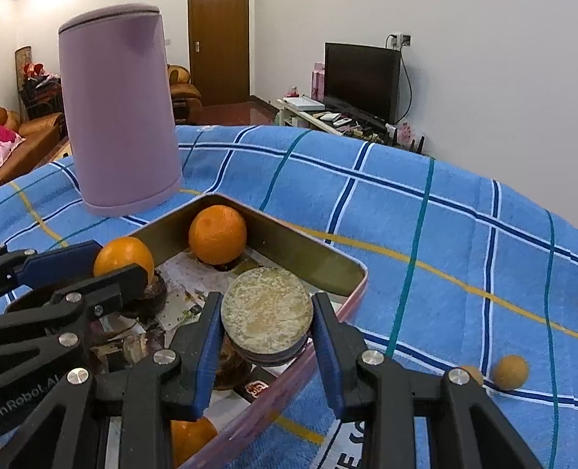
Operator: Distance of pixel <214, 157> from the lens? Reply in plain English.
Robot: Close to 359 mm.
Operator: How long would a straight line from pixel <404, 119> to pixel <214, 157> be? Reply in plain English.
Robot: My estimate is 1557 mm.
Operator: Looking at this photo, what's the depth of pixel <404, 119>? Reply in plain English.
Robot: Around 1570 mm.
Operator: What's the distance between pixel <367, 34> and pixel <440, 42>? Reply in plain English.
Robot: Just about 645 mm.
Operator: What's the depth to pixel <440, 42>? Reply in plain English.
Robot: Pixel <440, 42> sits about 1143 mm away.
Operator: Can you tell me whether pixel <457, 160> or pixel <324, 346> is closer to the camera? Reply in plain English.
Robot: That's pixel <324, 346>.
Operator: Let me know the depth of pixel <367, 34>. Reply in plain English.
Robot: About 1615 mm from the camera.
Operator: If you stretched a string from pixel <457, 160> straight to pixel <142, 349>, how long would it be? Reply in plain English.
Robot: roughly 1564 mm
